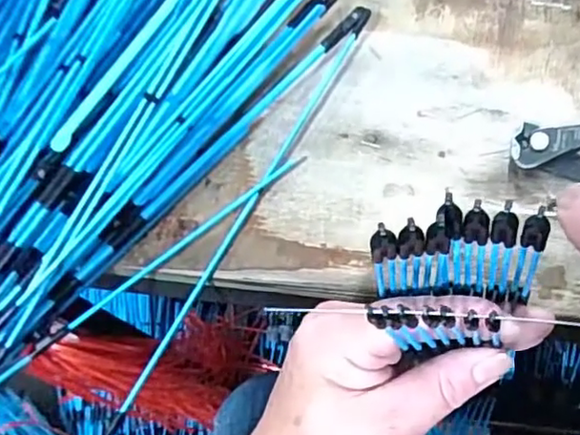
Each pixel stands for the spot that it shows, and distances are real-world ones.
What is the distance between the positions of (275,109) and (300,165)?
39mm

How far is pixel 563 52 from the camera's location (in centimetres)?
35.1

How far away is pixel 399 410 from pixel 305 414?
33 mm

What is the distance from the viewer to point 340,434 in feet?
0.701

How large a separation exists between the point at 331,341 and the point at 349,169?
0.483 ft

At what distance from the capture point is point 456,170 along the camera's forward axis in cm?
33.4

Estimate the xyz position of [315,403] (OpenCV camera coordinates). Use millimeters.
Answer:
(9, 65, 217)

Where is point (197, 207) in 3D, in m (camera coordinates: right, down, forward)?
(-0.045, -0.003, 0.353)

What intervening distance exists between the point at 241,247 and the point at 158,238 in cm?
4.4

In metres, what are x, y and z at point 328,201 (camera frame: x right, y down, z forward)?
(0.023, -0.007, 0.342)

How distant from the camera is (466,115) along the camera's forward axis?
34.8 centimetres

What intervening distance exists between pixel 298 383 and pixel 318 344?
0.015 m

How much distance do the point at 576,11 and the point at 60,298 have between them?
1.052 ft

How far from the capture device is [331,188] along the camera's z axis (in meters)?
0.344

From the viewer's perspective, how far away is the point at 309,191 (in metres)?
0.346

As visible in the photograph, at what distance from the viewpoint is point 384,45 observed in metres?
0.373

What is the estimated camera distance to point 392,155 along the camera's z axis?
1.137 ft

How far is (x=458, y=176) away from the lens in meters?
0.333
